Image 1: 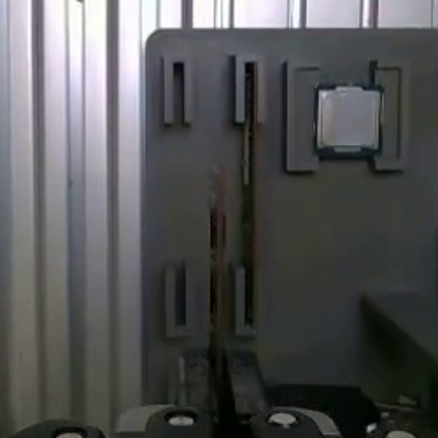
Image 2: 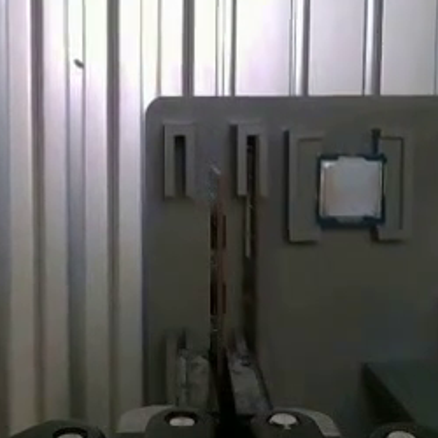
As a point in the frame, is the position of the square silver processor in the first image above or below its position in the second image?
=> above
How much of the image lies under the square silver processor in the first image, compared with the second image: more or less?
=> more
